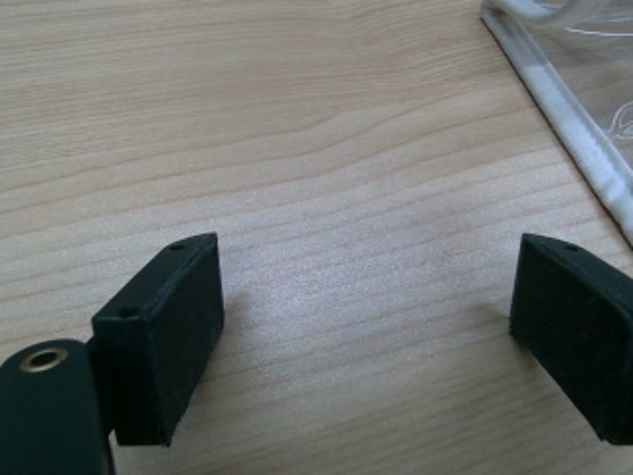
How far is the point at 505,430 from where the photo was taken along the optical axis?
0.120 meters

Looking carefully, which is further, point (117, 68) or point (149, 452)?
point (117, 68)

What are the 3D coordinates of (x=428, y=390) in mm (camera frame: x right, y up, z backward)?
(33, -45, -124)

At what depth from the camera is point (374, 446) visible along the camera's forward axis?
0.381ft

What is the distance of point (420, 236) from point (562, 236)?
5.5cm

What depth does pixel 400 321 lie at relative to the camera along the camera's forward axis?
0.439 feet

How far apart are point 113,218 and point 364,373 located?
3.69 inches

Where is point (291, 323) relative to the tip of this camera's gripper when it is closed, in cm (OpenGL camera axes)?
(-2.0, -1.9, -1.7)

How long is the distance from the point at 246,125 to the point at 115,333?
0.378ft

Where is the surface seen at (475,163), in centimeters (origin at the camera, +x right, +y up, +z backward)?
(6.3, 2.9, -16.8)

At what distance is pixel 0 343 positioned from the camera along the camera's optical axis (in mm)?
121

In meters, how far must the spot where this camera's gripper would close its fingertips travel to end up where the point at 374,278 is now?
0.029

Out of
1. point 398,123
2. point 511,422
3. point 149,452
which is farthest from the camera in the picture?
point 398,123

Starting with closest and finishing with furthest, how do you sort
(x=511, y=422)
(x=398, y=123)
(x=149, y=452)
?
1. (x=149, y=452)
2. (x=511, y=422)
3. (x=398, y=123)

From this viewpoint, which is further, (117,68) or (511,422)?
(117,68)

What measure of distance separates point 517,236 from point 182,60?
15.2cm

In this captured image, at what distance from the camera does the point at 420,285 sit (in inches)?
5.54

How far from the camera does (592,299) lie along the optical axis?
0.076 m

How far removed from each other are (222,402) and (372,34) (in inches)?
6.67

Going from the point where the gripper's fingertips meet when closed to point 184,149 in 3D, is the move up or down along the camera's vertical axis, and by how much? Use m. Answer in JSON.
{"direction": "up", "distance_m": 0.040}

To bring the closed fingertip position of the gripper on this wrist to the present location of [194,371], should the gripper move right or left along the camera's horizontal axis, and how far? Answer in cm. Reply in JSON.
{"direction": "left", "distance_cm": 3.6}

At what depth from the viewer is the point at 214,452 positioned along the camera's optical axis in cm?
11.0

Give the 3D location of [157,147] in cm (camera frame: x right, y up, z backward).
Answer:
(-5.8, 3.3, -15.8)

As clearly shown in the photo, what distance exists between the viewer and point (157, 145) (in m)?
0.158

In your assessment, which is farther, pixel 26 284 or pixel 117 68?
pixel 117 68

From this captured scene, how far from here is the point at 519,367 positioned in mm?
128

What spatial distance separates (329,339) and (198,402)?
0.041 metres
